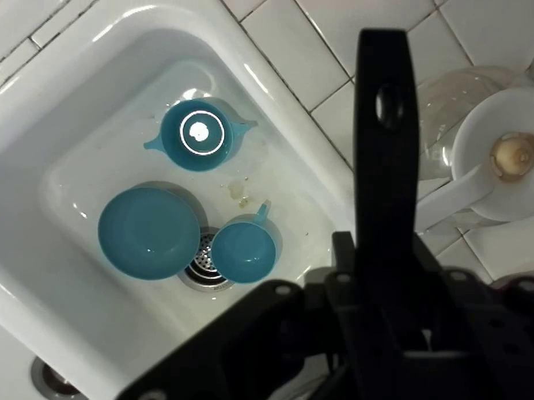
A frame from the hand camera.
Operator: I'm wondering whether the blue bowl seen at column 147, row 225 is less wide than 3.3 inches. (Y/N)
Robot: N
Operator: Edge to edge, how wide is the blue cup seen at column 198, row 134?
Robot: 3.9 inches
